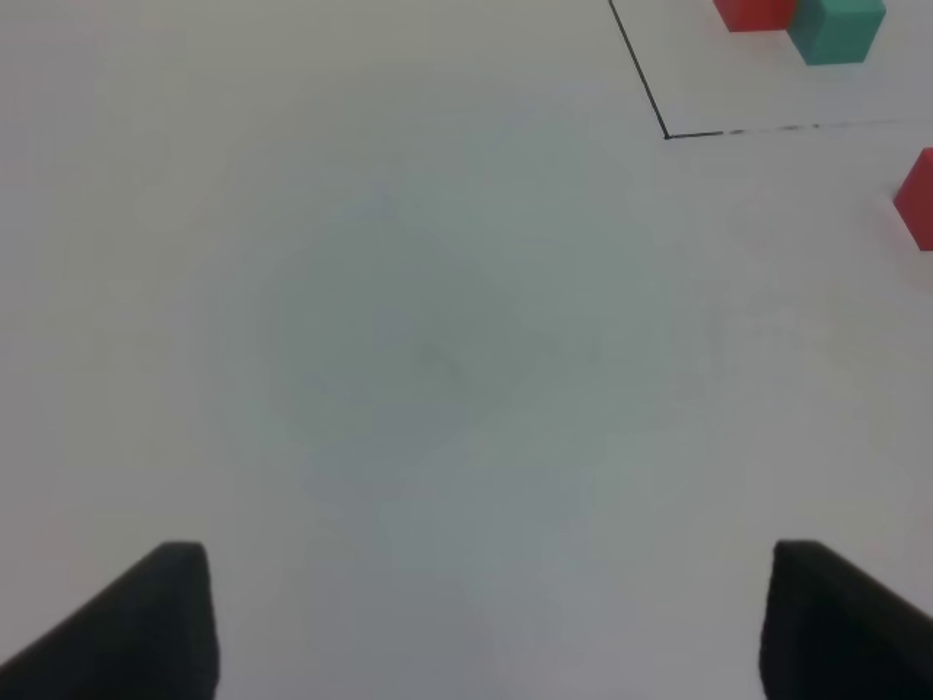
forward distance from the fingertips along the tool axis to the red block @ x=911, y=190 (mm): 366
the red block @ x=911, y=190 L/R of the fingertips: right
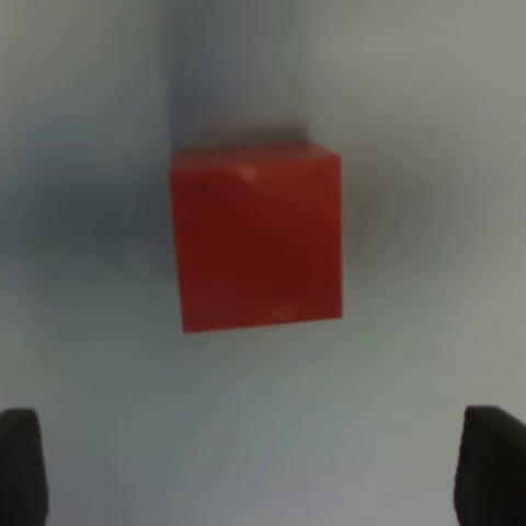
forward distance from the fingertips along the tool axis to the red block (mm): 51
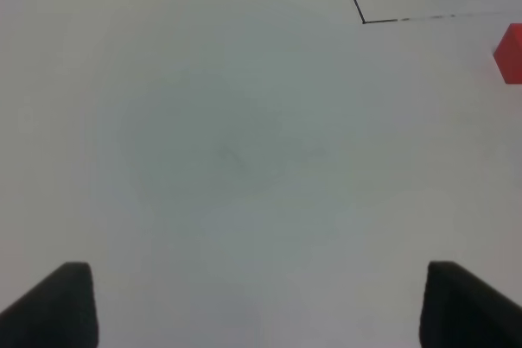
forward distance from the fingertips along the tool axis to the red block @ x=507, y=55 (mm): 368
